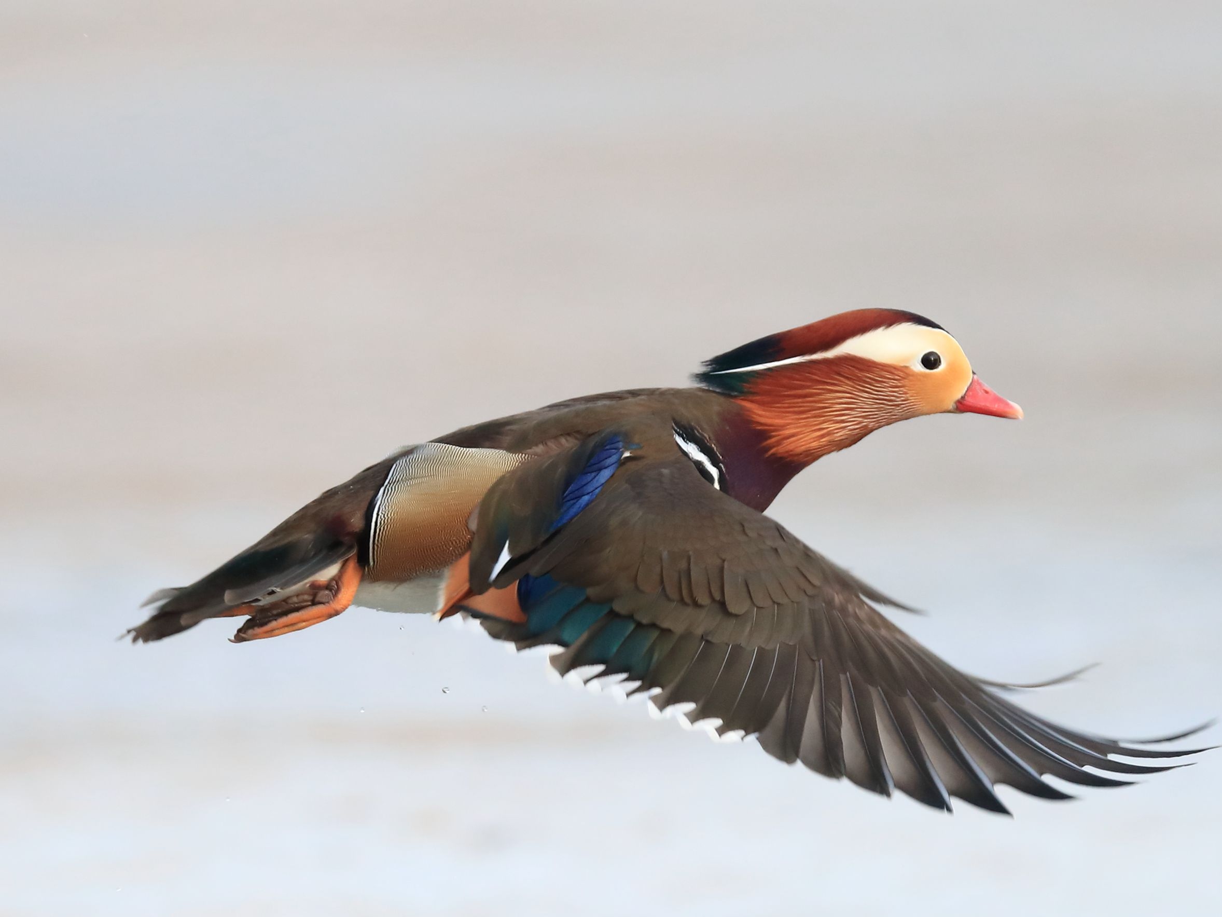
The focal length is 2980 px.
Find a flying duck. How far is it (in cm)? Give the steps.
Location: (681, 566)
Edge pixels: (153, 598), (1179, 738)
Span in pixels = sqrt((1179 - 153)^2 + (738 - 598)^2) = 1036 px
Actual span ≈ 49.0 cm
Distance from the camera = focal length * actual span / span in pixels = 2980 * 49.0 / 1036 = 140.9 cm
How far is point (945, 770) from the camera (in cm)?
134.3
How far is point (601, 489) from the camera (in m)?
1.420
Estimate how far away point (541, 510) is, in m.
1.414
